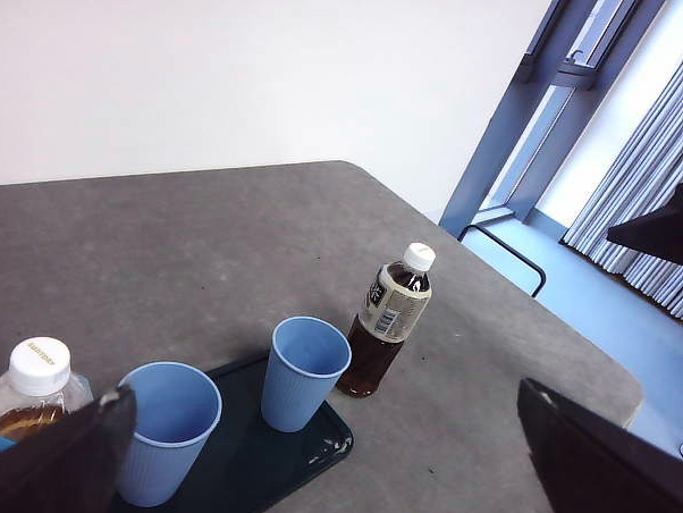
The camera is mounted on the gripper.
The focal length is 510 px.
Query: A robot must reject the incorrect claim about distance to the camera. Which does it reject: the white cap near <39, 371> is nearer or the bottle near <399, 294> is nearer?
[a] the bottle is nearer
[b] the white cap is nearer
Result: [a]
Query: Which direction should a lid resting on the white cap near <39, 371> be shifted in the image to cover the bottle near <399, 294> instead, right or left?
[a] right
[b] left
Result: [a]
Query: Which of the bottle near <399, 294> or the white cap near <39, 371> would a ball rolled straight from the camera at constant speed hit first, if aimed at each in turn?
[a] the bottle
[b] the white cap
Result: [b]
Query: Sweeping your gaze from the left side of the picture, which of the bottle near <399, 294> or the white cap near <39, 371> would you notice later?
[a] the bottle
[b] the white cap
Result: [a]
